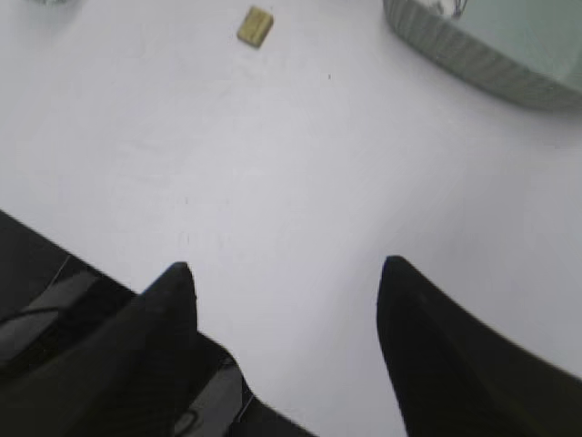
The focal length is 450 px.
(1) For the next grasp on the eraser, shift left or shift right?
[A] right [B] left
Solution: B
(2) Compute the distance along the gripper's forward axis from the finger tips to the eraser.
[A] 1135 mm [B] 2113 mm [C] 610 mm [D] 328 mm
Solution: D
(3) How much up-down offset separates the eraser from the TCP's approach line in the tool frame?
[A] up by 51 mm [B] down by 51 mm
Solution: A
